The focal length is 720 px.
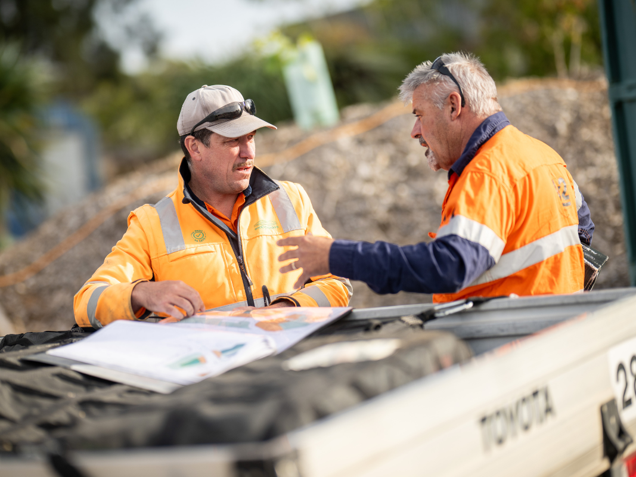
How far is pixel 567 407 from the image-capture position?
165cm

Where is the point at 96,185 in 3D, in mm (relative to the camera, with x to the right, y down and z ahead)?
(-6746, -1628, 21630)

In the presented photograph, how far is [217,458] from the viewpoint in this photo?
1.08 meters

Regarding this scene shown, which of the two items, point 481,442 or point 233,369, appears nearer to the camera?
point 481,442

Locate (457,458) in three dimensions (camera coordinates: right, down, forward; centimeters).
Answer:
(27, 42, 138)

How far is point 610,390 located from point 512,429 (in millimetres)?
431

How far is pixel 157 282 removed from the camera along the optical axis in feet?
8.60

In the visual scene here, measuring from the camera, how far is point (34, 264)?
33.6 ft

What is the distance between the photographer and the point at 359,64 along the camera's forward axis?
16302mm

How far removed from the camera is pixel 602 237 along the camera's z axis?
810 cm

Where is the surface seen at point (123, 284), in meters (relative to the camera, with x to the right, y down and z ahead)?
(-0.74, 0.17, 2.71)

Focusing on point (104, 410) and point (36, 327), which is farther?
point (36, 327)

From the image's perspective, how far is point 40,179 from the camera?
43.3 ft

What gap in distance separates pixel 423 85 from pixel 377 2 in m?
18.5

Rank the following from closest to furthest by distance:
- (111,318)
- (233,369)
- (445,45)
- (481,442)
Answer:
(481,442), (233,369), (111,318), (445,45)

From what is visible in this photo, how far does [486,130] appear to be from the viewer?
253cm

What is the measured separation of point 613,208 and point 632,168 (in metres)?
4.79

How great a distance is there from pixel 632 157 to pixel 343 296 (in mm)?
1990

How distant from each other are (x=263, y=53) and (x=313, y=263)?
12.6 metres

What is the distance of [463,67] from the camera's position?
259 cm

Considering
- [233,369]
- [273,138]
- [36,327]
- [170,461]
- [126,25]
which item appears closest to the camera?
[170,461]

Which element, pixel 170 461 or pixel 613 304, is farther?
pixel 613 304

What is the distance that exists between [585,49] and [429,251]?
571 inches
